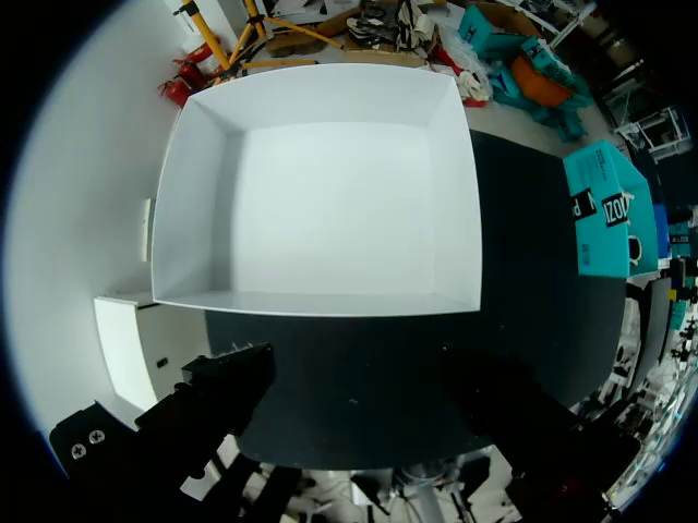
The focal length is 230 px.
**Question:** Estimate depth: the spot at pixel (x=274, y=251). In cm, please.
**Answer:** 34.2

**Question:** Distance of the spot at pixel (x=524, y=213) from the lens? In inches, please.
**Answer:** 13.6

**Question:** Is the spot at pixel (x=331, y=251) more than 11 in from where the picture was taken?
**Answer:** yes

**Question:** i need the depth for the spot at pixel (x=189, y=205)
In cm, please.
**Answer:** 27.2

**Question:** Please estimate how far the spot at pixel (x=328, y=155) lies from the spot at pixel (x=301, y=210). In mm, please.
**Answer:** 102

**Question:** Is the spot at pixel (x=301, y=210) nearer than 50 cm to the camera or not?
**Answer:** yes

